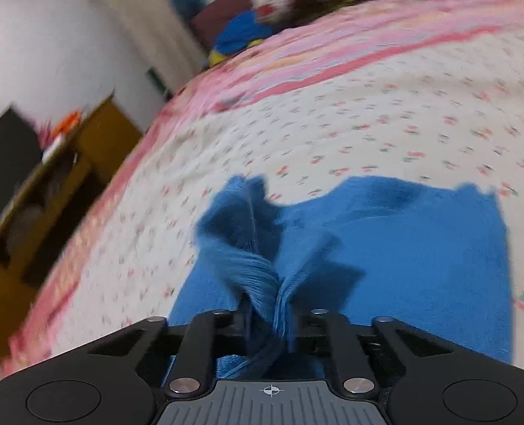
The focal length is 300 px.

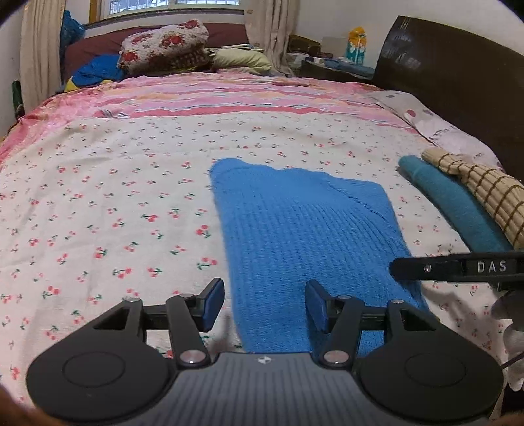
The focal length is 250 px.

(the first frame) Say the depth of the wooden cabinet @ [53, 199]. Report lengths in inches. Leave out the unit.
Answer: 41.9
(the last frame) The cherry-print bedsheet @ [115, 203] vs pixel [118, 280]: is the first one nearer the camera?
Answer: no
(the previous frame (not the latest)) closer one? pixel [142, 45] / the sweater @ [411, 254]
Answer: sweater @ [411, 254]
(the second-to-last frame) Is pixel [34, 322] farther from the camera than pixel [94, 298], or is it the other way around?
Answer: pixel [34, 322]
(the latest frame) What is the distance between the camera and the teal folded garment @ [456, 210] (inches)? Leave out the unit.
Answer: 12.4
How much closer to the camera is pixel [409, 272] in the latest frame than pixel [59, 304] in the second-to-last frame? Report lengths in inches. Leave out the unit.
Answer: 13.5
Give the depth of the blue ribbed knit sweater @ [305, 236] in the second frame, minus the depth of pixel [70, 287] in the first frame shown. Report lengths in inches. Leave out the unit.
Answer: -13.3
